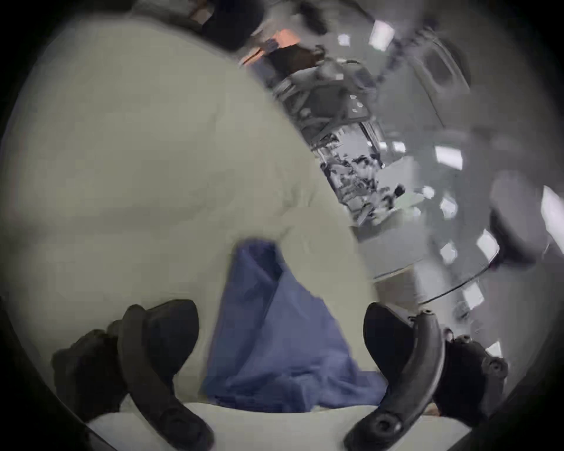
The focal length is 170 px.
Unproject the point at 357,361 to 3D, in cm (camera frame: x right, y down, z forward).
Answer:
(24.8, 44.8, 39.5)

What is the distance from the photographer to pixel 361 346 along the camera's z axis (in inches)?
18.39

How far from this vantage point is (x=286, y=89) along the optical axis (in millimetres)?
1074

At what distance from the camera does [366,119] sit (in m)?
0.884

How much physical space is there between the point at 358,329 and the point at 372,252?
10.282 feet

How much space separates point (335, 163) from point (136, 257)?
4.116 metres

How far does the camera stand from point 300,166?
0.483 m

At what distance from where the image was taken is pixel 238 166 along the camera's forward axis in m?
0.207

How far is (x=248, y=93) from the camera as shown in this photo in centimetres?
38.4

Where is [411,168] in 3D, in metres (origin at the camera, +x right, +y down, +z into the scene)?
(4.504, -2.018, 4.500)

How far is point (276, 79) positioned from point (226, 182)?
148.0 centimetres

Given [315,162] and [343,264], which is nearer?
[343,264]

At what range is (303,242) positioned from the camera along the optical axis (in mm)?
296

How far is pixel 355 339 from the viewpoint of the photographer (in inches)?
16.44

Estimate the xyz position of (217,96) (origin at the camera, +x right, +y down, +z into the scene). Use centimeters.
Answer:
(-11.7, -23.3, 22.8)

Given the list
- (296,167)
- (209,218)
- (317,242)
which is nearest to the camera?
(209,218)

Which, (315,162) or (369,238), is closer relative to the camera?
(315,162)

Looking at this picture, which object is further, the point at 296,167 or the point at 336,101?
the point at 336,101

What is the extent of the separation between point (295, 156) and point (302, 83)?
923 millimetres

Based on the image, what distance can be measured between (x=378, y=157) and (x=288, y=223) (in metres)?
4.022

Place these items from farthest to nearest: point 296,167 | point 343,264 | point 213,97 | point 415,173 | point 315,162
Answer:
point 415,173, point 315,162, point 343,264, point 296,167, point 213,97

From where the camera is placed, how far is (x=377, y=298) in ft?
3.831

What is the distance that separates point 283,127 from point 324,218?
362 millimetres
